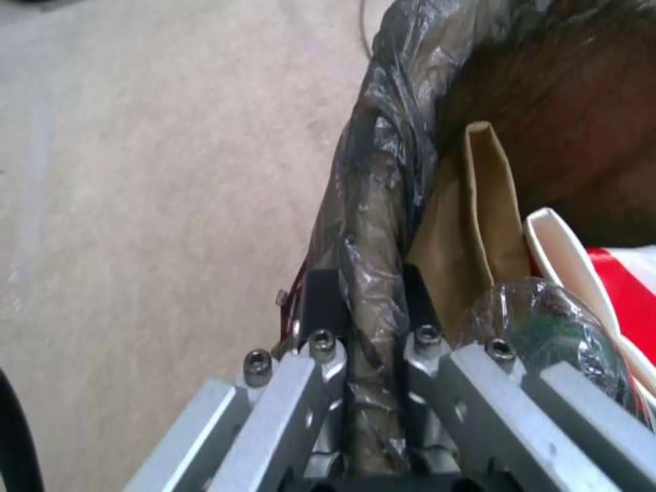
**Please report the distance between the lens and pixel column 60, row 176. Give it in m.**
Looks like 0.715 m.

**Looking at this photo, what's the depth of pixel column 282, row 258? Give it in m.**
It's about 0.598 m away.

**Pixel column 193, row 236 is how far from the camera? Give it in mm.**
Approximately 628 mm.

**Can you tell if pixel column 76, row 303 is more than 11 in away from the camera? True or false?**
True.

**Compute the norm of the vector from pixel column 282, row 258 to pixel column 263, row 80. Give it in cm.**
Straight line: 41.0 cm.

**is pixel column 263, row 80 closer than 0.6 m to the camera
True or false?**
False.

